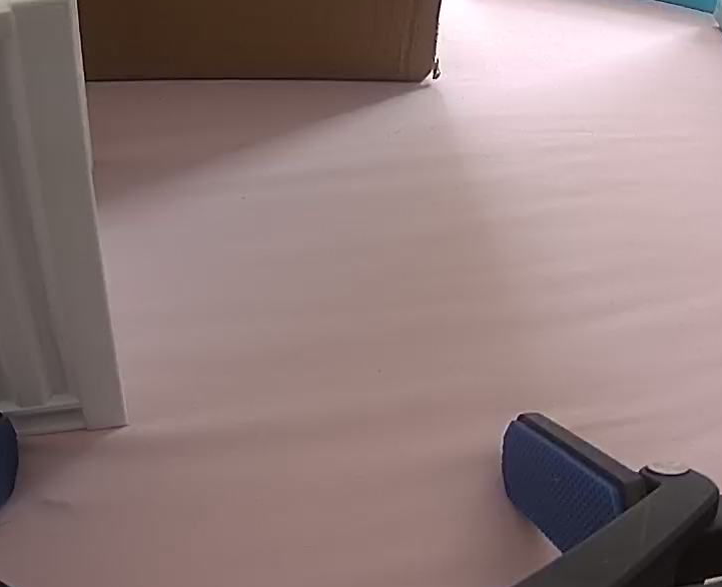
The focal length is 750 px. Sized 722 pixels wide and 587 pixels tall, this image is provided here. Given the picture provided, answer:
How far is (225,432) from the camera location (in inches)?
6.36

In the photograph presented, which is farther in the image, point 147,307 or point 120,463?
point 147,307

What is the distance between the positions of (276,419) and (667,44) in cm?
32.6

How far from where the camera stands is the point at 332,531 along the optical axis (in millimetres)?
146

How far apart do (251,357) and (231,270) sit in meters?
0.032

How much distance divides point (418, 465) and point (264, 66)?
0.182 meters

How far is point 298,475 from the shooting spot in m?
0.155

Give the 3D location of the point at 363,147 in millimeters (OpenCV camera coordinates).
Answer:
(1, -50, 255)

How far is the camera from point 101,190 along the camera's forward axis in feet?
0.733

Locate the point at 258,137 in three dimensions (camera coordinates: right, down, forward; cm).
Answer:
(-3.5, -5.4, 25.4)

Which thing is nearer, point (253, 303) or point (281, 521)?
point (281, 521)

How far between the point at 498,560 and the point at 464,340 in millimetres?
63

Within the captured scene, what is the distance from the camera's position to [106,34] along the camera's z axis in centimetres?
26.1

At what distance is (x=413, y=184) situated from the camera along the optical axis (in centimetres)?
24.1

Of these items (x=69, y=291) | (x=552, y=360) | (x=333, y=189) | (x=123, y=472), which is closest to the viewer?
(x=69, y=291)

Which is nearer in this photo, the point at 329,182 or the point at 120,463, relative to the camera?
the point at 120,463

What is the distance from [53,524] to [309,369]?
0.070m

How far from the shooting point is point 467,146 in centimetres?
26.2

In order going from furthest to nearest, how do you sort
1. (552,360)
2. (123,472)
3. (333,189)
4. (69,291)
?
1. (333,189)
2. (552,360)
3. (123,472)
4. (69,291)

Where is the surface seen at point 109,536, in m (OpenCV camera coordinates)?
(-0.049, 0.049, 0.138)

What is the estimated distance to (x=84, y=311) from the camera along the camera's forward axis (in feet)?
0.437

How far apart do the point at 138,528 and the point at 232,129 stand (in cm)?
15.7

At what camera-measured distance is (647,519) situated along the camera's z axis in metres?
0.087
